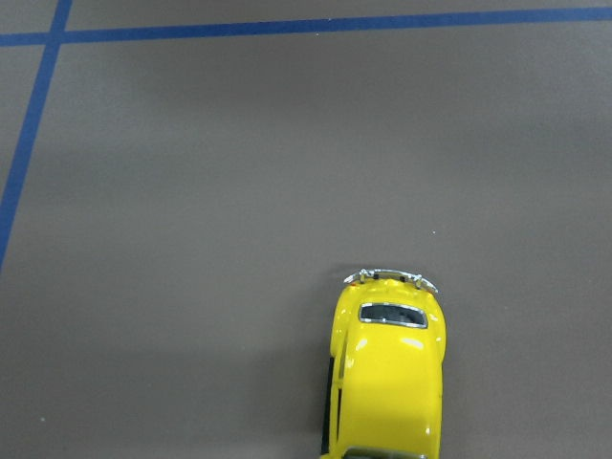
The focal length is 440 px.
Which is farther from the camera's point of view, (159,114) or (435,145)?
(159,114)

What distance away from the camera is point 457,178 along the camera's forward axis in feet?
0.752

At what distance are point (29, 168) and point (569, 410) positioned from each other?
30.0cm

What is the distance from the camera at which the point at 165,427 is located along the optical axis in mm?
197

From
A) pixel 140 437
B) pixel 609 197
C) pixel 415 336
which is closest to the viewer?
pixel 415 336

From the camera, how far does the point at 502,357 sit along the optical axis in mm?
197

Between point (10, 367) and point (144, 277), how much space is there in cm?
7.5

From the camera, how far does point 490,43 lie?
25.8 centimetres

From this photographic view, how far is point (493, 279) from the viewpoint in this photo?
0.686 feet

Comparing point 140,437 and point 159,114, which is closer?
point 140,437

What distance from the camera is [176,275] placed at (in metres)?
0.222

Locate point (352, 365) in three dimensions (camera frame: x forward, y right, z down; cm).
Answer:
(16.8, 1.8, 5.2)

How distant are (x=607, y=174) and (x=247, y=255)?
0.616 ft

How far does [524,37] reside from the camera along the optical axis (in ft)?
0.847

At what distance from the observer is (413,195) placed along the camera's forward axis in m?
0.228

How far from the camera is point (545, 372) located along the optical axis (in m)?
0.193

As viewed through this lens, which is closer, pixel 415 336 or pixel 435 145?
pixel 415 336

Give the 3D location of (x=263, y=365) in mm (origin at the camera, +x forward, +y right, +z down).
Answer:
(203, -20, 64)

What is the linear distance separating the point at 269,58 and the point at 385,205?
117 mm

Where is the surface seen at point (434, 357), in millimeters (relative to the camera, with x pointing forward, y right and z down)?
(170, 49, 50)

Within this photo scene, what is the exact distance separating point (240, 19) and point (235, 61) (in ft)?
0.110

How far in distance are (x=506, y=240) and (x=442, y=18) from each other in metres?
0.144

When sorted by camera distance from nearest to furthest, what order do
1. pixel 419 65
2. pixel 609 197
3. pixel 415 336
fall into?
pixel 415 336 → pixel 609 197 → pixel 419 65
